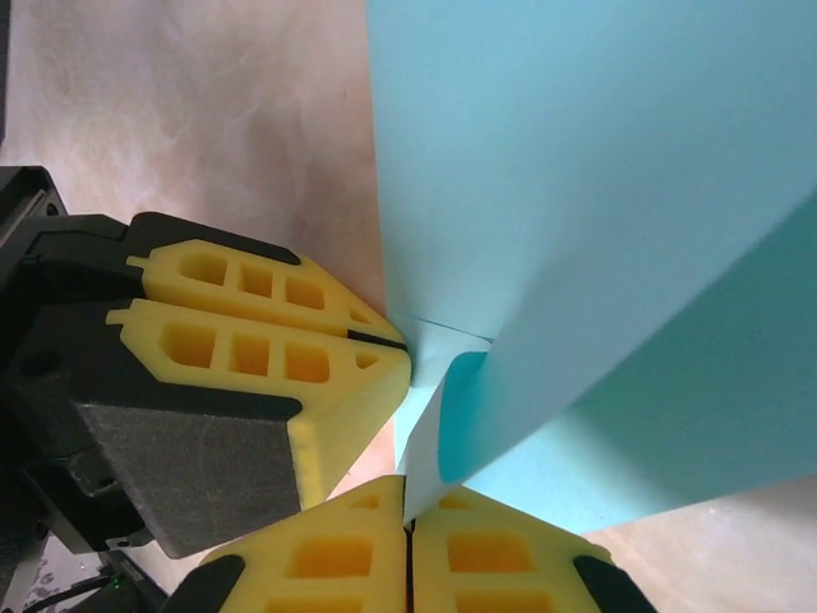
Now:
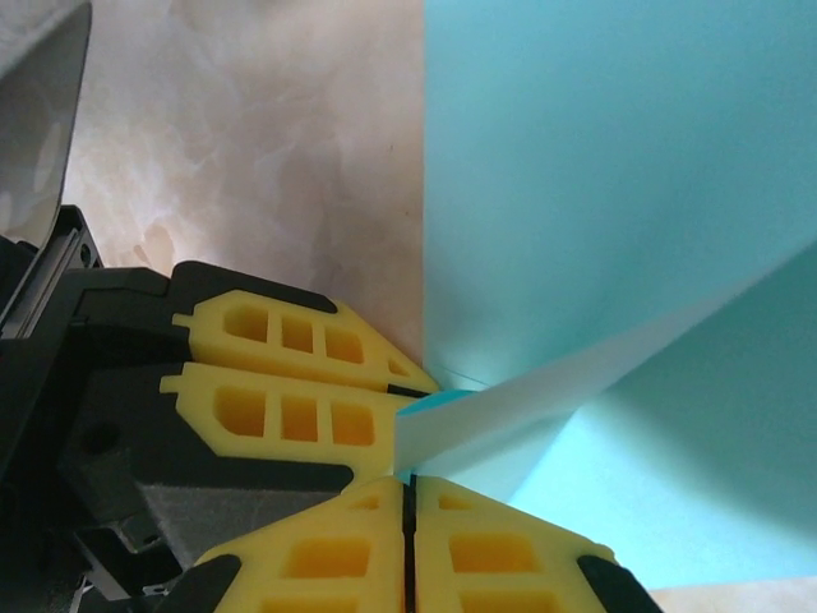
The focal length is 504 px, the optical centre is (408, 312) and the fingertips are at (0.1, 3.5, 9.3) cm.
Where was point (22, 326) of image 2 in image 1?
out of view
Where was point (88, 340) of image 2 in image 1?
[41, 278]
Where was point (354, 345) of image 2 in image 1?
[315, 294]
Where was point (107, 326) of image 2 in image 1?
[59, 263]
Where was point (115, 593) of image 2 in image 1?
[78, 546]
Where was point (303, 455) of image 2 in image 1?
[250, 386]
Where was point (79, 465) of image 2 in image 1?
[17, 387]
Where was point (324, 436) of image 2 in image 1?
[275, 371]
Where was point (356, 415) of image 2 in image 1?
[312, 356]
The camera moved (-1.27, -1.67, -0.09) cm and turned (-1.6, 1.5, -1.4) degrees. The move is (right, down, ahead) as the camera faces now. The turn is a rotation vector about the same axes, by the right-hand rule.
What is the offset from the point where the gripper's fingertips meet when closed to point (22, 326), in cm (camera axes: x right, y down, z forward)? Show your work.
Same point in image 1: out of view, so can't triangulate
Depth by eye ≈ 10.3 cm
Right of the camera = (x - centre x) × depth / focal length = (22 - 408) × 10.3 / 504 = -7.9 cm
Down from the camera = (y - centre y) × depth / focal length = (326 - 312) × 10.3 / 504 = 0.3 cm
Offset = (right, down, depth) - fingertips = (-7.9, 0.3, 10.3) - (0.1, 3.5, 9.3) = (-8.0, -3.2, 1.0) cm
Between the fingers? no
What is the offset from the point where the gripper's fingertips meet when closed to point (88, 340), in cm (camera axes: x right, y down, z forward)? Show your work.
Same point in image 1: (41, 278)
Lens distortion: small
Without the rotation = (41, 278) rotated by (1.6, -1.5, 1.4) degrees = (21, 254)
Disparity in y = 254 - 340 = -86 px
Pixels from centre = 254 - 312 = -58 px
Depth = (focal length × move down - pixels from centre × move ahead) / disparity = (504 × (-1.67) - (-58) × (-0.09)) / (-86) = (-841.68 - 5.22) / (-86) = -846.9 / (-86) = 9.8 cm
Right of the camera = (x - centre x) × depth / focal length = (88 - 408) × 9.8 / 504 = -6.2 cm
Down from the camera = (y - centre y) × depth / focal length = (340 - 312) × 9.8 / 504 = 0.5 cm
Offset = (right, down, depth) - fingertips = (-6.2, 0.5, 9.8) - (0.1, 3.5, 9.3) = (-6.3, -3.0, 0.5) cm
Between the fingers? no
